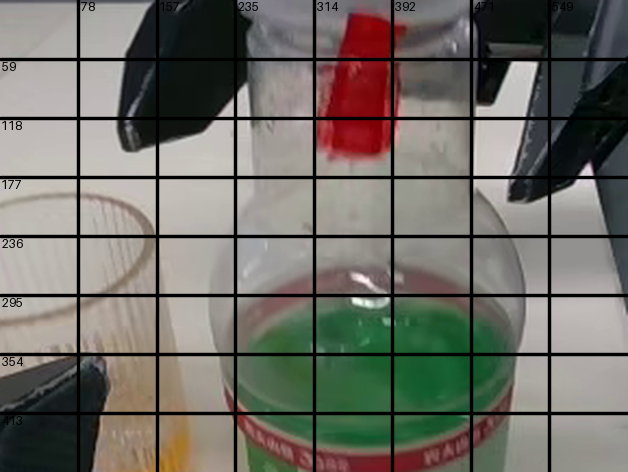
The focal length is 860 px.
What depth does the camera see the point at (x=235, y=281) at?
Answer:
16.8 cm
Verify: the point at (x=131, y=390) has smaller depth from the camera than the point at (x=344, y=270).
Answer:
no
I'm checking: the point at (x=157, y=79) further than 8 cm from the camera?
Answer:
yes
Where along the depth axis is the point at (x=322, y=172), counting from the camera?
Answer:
14.9 cm
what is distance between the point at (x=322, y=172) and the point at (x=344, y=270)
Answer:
1.9 cm
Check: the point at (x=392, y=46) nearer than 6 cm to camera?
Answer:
no
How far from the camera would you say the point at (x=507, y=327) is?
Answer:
16.8 cm
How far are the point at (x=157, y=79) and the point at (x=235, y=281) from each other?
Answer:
4.4 cm
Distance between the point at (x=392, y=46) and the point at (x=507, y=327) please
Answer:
6.3 cm
